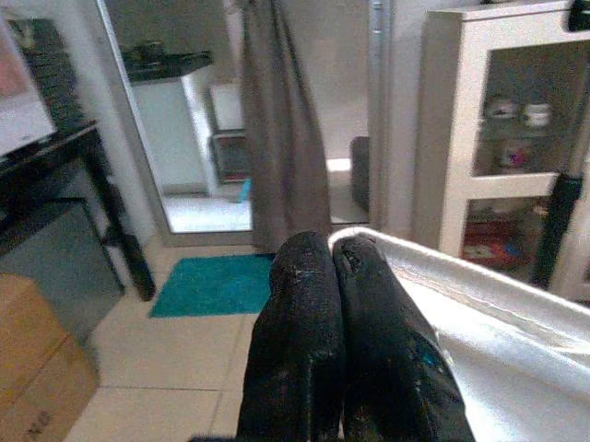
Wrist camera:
What's the depth to the surface at 298,68 in centimeters? Approximately 111 cm
How far is the surface at 345,357 from where the picture was taken in centimeters? Approximately 6 cm
How far does the camera sit from the surface at 405,168 in centimeters? Approximately 132 cm
